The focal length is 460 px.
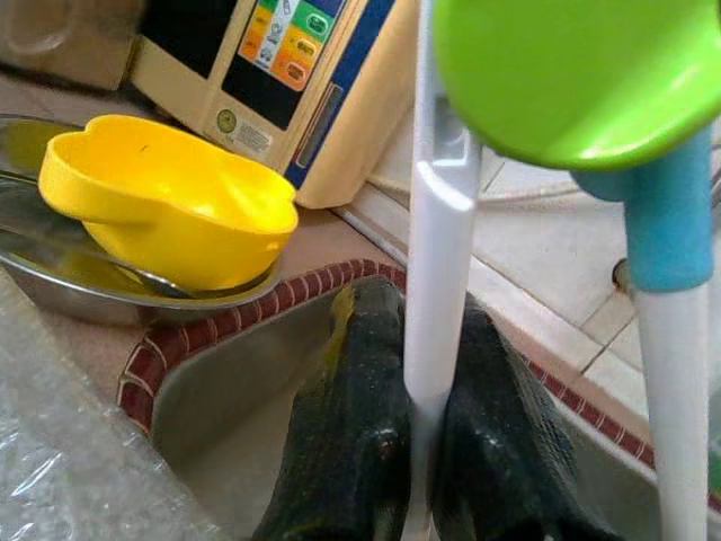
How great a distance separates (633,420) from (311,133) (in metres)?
0.402

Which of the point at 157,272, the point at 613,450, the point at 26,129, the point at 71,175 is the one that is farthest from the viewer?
the point at 613,450

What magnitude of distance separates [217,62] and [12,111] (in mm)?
149

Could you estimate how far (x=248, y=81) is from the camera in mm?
366

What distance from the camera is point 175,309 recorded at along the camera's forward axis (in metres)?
0.185

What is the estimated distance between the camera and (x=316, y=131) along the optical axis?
357mm

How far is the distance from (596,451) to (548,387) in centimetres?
6.2

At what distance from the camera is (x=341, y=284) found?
37.9 centimetres

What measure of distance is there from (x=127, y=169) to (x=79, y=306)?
97 mm

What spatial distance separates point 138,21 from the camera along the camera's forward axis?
1.254ft

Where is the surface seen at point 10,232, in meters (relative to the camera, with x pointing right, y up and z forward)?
(-0.136, 0.012, 0.175)

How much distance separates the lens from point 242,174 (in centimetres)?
28.5

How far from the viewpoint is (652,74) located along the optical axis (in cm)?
4.7

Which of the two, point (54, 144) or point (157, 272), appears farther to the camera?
point (157, 272)

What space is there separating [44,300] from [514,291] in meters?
0.419

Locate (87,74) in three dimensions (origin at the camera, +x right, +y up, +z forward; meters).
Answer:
(-0.227, 0.157, 0.374)

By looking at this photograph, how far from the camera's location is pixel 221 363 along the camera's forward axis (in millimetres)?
245

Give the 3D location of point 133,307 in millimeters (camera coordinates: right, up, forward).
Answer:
(-91, -17, 182)

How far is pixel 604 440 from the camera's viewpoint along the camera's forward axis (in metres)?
0.379

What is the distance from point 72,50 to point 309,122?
194mm

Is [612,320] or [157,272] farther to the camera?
[612,320]

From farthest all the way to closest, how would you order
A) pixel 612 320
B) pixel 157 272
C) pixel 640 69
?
pixel 612 320, pixel 157 272, pixel 640 69

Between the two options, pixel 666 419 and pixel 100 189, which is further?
pixel 100 189
